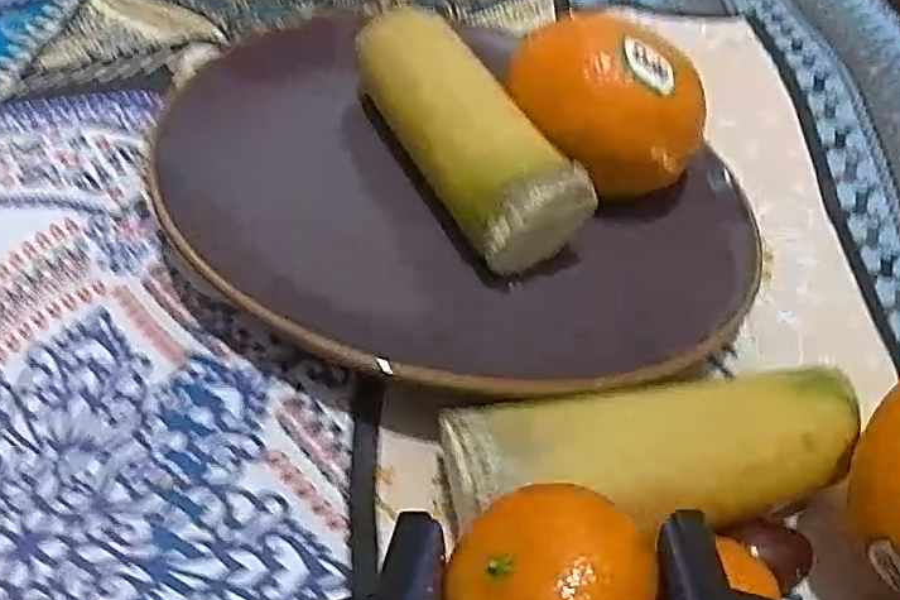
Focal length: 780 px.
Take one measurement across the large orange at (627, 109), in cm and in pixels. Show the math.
Physical size ≈ 6.3 cm
Edges: (550, 24), (683, 171)
Apparent size = √((683 - 550)² + (171 - 24)²) = 198 px
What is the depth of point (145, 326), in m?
0.188
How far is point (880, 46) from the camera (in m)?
0.332
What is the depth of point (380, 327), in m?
0.187
